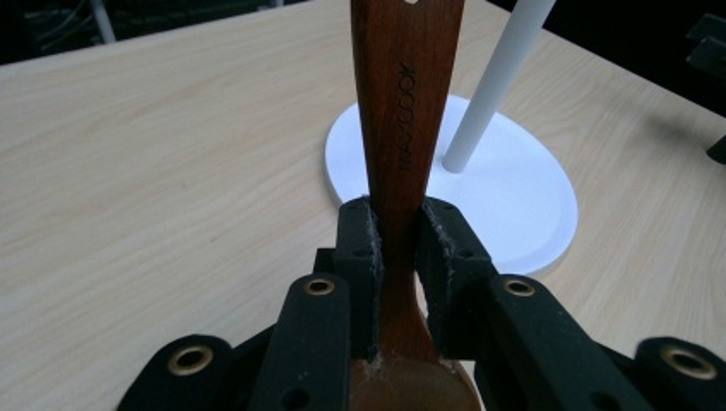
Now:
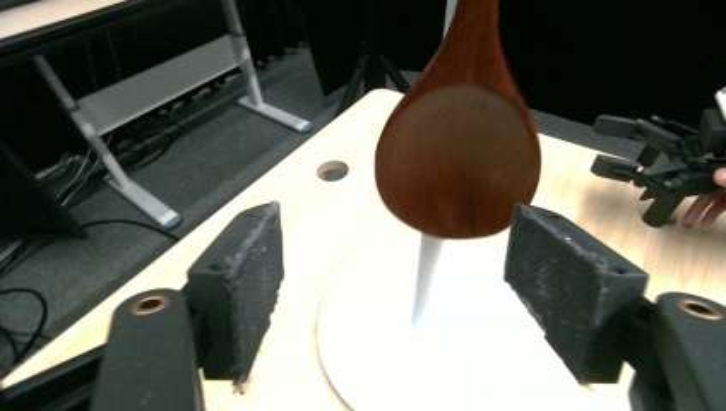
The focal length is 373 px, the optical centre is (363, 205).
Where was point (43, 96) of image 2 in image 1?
out of view
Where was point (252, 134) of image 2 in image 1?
hidden
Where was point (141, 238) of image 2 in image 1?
hidden
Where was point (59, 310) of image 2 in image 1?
hidden
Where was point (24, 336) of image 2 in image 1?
out of view
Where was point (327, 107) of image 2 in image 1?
hidden
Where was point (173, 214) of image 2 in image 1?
hidden
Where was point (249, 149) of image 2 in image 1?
hidden
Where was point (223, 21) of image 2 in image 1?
out of view
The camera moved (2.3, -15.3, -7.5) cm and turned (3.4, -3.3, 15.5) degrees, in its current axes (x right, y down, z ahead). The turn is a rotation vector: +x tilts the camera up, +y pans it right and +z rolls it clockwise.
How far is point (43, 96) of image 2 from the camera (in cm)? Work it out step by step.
Match in image 1: out of view, so can't triangulate
Estimated depth ≈ 163.0 cm
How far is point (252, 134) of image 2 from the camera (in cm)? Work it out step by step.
Match in image 1: hidden, so can't triangulate
Estimated depth ≈ 187.6 cm
